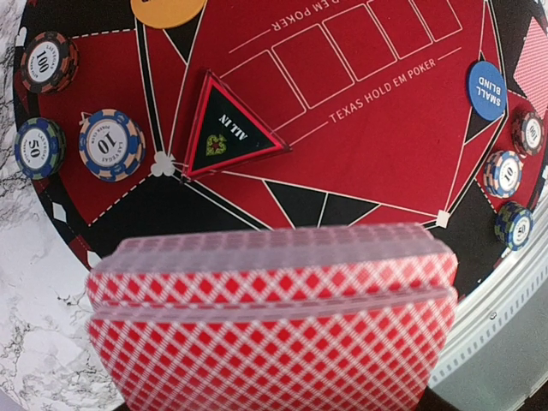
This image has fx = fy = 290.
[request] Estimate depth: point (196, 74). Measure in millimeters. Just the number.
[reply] 154
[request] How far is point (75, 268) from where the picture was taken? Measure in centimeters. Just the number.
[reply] 17.8
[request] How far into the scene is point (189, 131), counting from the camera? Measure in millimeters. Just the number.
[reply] 163
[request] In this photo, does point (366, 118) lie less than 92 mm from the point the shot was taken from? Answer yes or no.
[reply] No
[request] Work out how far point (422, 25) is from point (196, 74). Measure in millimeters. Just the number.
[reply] 160
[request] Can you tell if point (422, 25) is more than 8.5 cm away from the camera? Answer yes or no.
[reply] Yes
